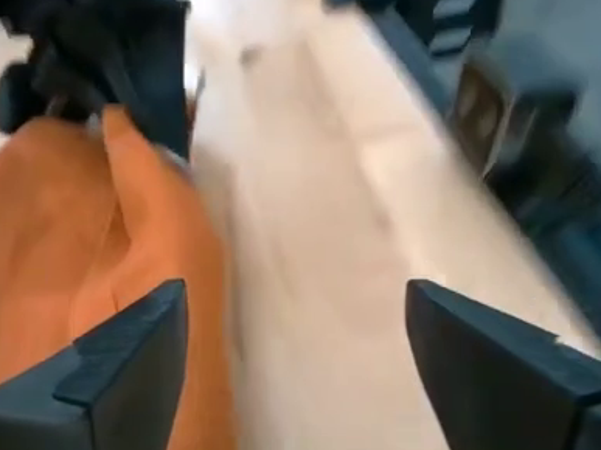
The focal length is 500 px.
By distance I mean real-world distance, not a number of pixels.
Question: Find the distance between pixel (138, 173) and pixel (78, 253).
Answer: around 2.1 inches

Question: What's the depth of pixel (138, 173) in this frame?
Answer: around 8.0 inches

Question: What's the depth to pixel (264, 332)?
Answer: around 7.5 inches

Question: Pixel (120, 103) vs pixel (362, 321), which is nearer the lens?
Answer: pixel (362, 321)

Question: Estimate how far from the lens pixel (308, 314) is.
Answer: around 7.7 inches

